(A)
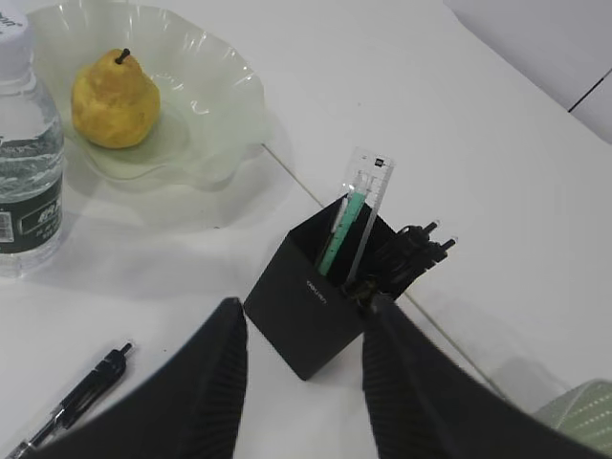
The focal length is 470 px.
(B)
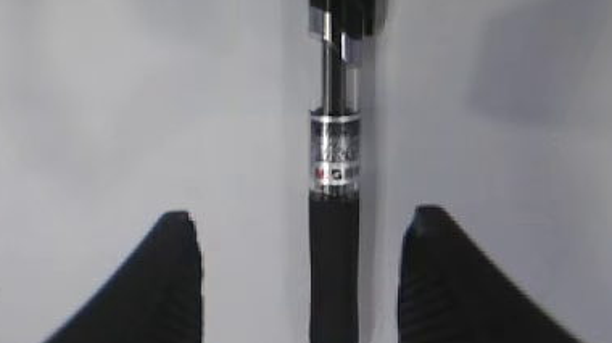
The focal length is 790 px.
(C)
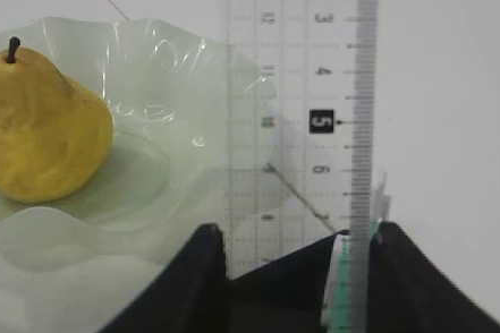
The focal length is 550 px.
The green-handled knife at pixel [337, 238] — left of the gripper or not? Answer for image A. no
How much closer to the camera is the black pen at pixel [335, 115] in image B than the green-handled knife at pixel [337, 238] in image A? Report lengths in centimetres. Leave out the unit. 16.1
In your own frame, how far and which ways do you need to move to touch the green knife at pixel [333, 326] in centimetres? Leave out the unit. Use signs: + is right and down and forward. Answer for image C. (+0.9, +2.2, -0.3)
